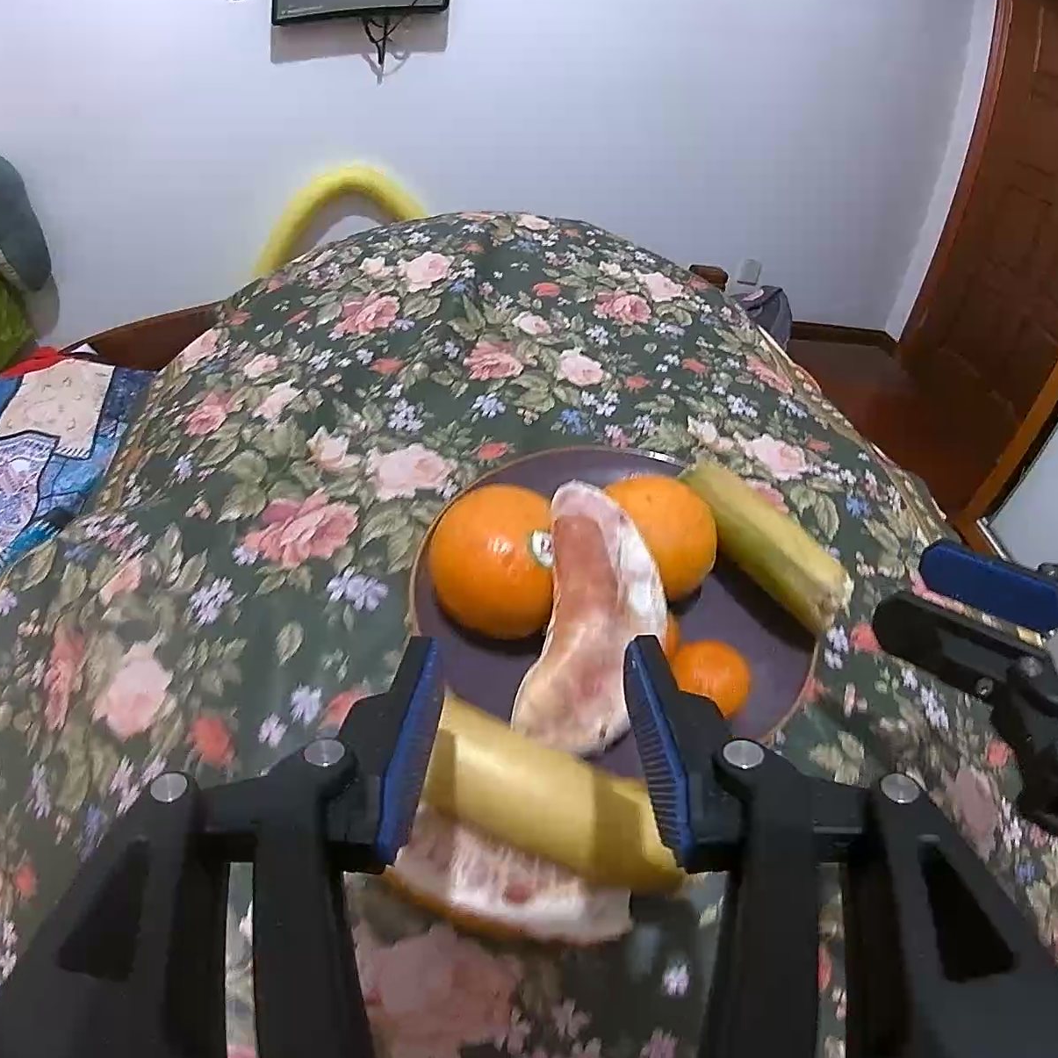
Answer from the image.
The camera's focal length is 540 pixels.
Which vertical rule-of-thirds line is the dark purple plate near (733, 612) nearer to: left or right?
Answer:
right
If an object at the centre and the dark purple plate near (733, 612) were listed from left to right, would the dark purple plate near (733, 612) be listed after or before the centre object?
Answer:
after
